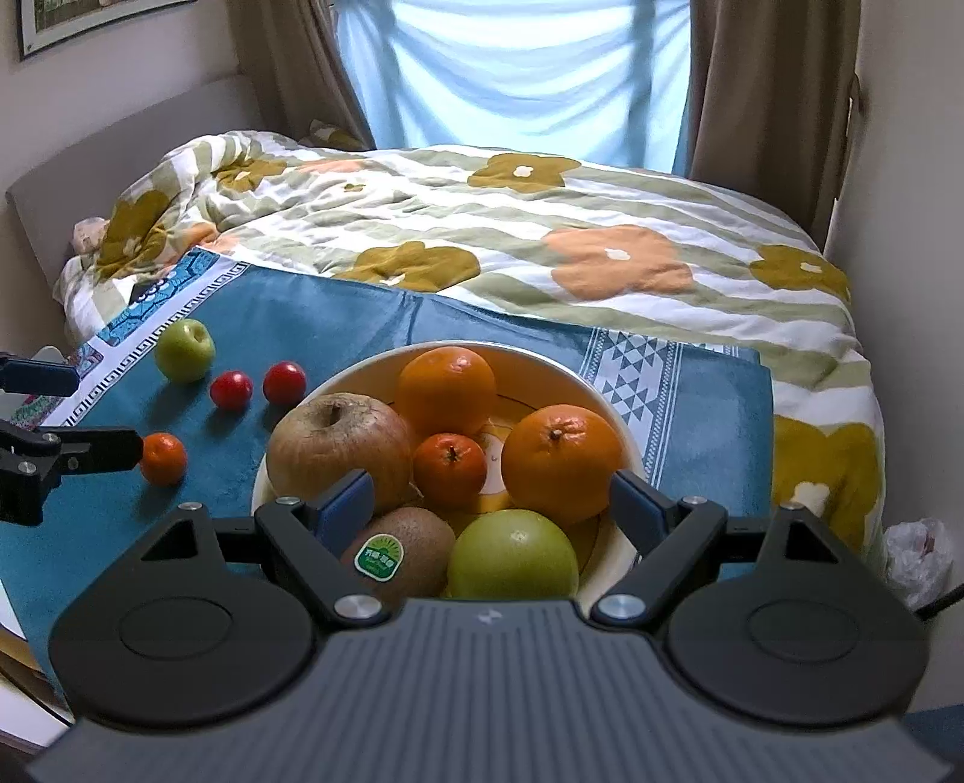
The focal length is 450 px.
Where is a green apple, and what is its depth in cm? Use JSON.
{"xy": [185, 346], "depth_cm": 29.9}
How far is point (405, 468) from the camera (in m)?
0.204
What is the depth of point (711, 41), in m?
0.907
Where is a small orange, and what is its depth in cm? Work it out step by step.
Pixel: (446, 387)
Endpoints: (395, 392), (495, 389)
Size in pixels = √((495 - 395)² + (392 - 389)²) = 100 px
Real size ≈ 5.6 cm
Depth = focal length · real size / size in pixels = 450 · 5.6 / 100 = 25.2 cm
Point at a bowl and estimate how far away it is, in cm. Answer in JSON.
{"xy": [530, 382], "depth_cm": 27.6}
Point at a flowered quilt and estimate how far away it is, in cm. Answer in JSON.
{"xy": [553, 237], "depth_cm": 84.3}
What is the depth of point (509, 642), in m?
0.051
